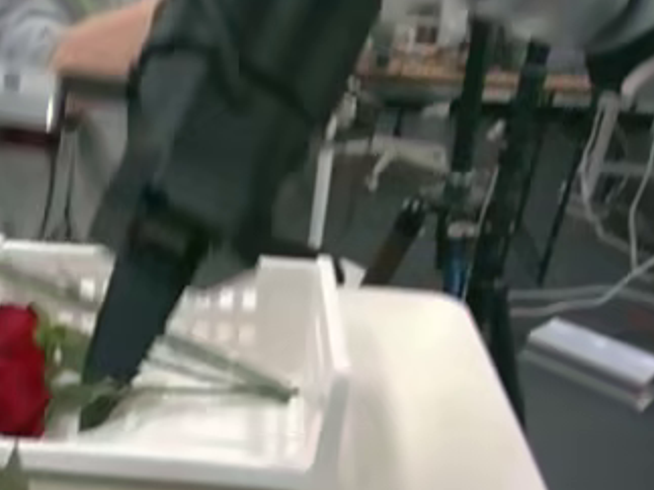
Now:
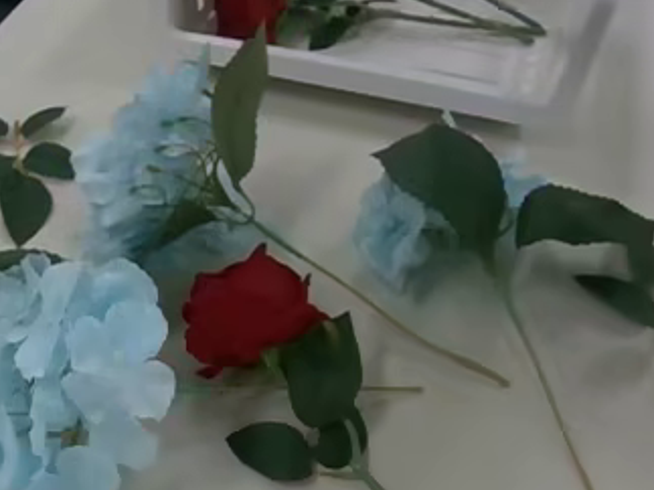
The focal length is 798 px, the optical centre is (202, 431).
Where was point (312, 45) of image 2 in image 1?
[82, 425]
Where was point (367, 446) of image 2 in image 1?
out of view
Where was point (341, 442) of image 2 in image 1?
out of view
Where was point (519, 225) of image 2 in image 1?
out of view
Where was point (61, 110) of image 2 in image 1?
out of view
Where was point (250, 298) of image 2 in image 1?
out of view
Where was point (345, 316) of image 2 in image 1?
out of view
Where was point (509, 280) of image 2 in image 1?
out of view
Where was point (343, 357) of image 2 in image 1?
out of view
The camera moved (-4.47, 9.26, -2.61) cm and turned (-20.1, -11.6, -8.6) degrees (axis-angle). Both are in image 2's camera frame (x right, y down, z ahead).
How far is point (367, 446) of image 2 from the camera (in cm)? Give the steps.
Match in image 1: out of view, so can't triangulate
Depth by eye ≈ 48.4 cm
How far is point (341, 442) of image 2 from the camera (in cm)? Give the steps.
Match in image 1: out of view, so can't triangulate
Depth by eye ≈ 47.3 cm
